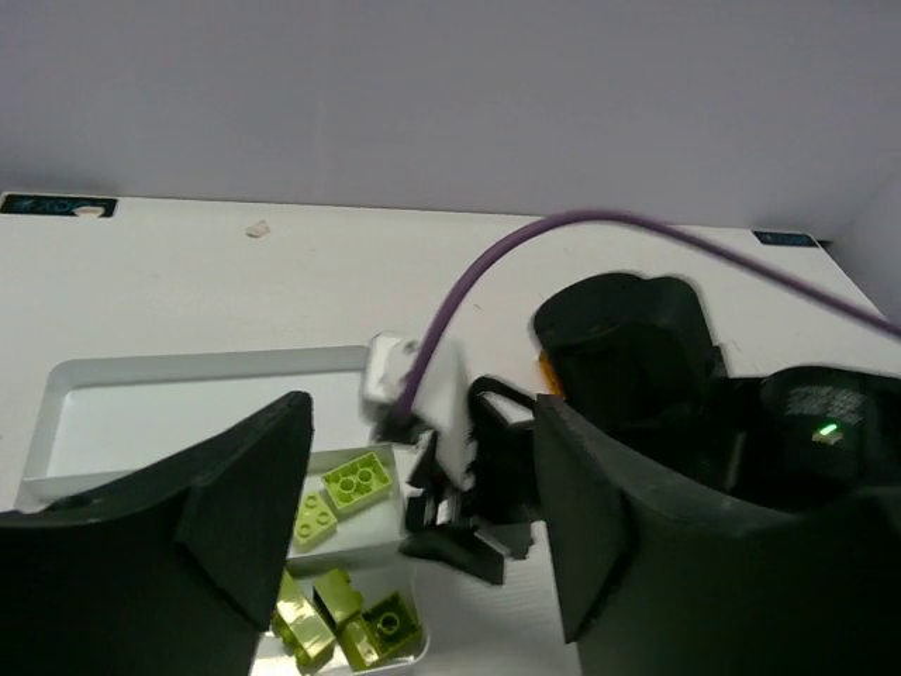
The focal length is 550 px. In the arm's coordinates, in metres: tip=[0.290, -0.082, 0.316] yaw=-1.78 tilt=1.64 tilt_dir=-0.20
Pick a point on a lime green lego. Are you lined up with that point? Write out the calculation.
Lime green lego: pixel (358, 485)
Going straight down, the gripper lands at: (341, 674)
Error right in the image ≈ -0.003 m
Error up in the image ≈ 0.127 m
Image right, in the arm's axes = (cos(yaw), sin(yaw)) = (cos(-1.78), sin(-1.78)) = (-0.208, -0.978)
Image up, in the arm's axes = (-sin(yaw), cos(yaw)) = (0.978, -0.208)
Move = error right * image right + error up * image up = -0.003 * (-0.208, -0.978) + 0.127 * (0.978, -0.208) = (0.125, -0.023) m
Target = tip + move = (0.290, -0.082) + (0.125, -0.023) = (0.415, -0.105) m
Length of the move = sqrt(0.125^2 + (-0.023)^2) = 0.127 m
Lined up (within 0.02 m)? 0.127 >= 0.02, so no
